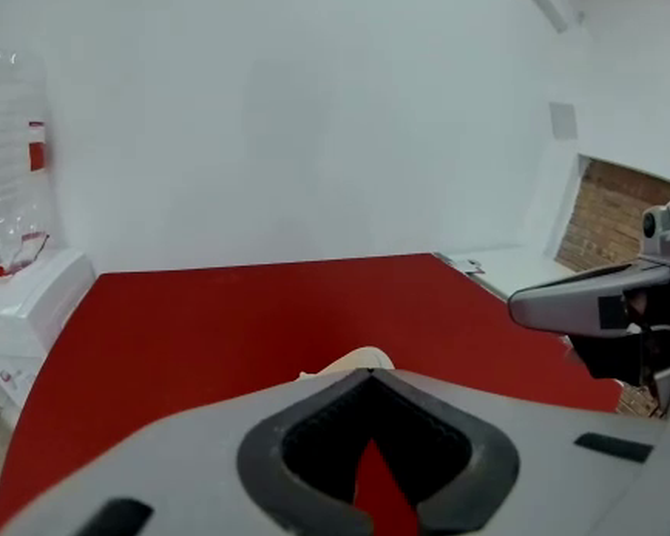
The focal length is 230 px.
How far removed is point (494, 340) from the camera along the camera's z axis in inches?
18.84

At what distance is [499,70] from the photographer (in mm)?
618

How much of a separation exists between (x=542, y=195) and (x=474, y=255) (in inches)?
28.75

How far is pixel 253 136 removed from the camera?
523 millimetres

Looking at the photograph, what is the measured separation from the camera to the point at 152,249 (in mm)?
552

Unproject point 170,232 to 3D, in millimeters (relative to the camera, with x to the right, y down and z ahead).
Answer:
(-431, -88, 553)

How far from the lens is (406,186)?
2.437 ft

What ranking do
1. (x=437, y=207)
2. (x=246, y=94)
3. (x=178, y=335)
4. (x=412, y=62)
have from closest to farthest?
1. (x=178, y=335)
2. (x=246, y=94)
3. (x=412, y=62)
4. (x=437, y=207)

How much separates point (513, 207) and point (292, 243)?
1.18 m

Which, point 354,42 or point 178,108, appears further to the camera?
point 354,42

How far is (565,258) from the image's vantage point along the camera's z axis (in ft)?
3.69

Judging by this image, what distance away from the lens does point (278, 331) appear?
18.44 inches

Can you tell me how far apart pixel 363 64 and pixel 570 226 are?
1.60 m

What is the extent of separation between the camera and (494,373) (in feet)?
1.28

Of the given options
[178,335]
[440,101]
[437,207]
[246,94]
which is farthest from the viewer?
[437,207]

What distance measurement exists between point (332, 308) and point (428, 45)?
85.1cm

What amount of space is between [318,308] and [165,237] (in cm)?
44.1

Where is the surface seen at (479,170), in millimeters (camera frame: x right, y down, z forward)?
(606, -416, 825)

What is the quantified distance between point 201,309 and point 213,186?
0.30m

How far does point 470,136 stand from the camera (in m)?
0.73

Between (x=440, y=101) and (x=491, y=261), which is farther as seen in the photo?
(x=491, y=261)

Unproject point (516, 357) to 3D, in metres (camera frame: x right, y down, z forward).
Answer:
(0.410, 0.215, 0.424)

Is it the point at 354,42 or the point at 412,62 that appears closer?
the point at 354,42
